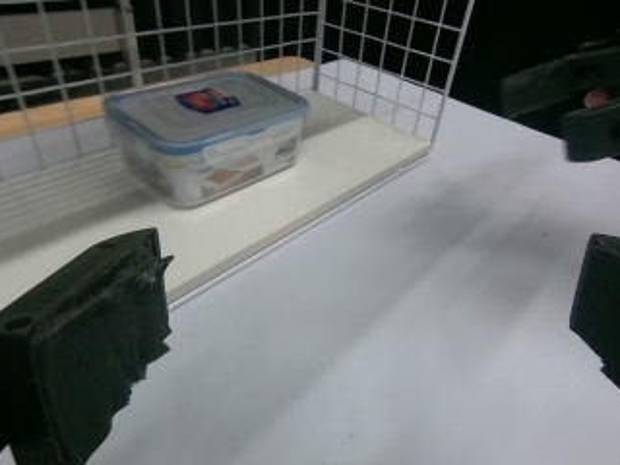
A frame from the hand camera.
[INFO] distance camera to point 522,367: 22.4 centimeters.
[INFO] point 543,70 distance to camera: 24.9 centimeters.
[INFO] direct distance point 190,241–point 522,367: 20.4 centimeters.
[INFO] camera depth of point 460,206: 34.4 centimeters.
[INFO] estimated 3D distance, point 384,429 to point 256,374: 6.6 centimeters.
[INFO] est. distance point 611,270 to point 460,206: 27.4 centimeters.
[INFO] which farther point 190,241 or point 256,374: Point 190,241.
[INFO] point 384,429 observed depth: 19.2 centimeters.
